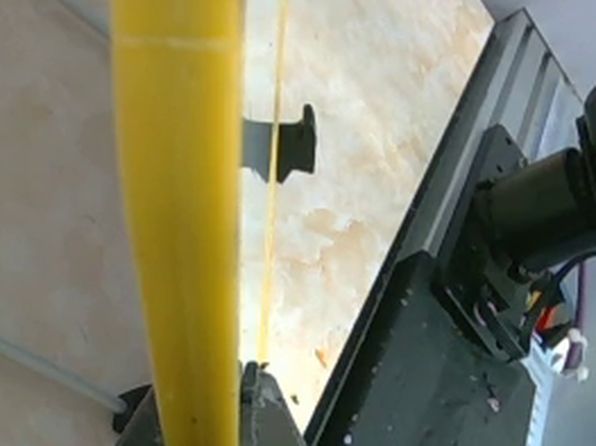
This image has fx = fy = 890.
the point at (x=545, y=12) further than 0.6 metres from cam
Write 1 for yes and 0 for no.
1
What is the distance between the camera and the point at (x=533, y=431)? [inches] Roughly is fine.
Depth: 20 inches.
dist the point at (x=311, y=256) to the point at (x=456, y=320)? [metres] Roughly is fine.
Estimated: 0.12 metres.
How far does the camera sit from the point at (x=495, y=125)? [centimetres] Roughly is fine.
Somewhere near 63 centimetres.
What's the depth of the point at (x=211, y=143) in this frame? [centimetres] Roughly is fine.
About 6 centimetres from the camera.
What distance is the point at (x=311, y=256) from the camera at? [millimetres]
Around 410 millimetres.
